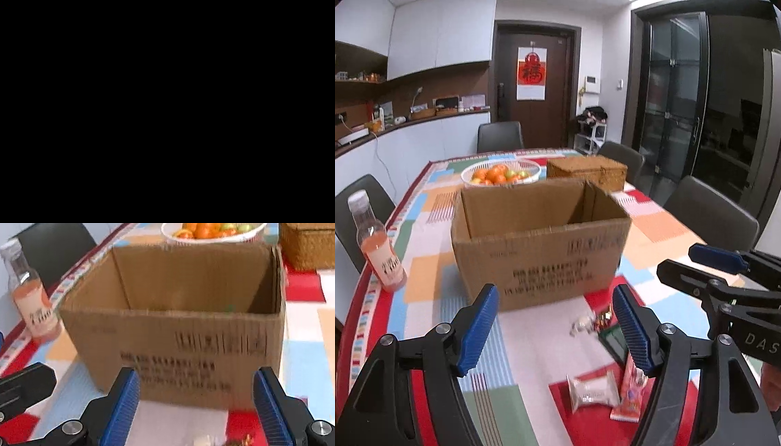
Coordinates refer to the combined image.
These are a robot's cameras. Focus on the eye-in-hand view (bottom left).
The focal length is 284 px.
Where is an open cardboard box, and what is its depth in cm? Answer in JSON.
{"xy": [183, 321], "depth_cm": 24.1}
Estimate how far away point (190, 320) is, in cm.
23.9
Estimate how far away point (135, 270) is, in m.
0.40
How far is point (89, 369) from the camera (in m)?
0.33
